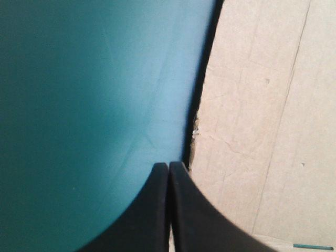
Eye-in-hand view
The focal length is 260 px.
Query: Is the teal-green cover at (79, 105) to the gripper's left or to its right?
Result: Left
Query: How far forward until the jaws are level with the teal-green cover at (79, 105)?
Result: About 113 mm
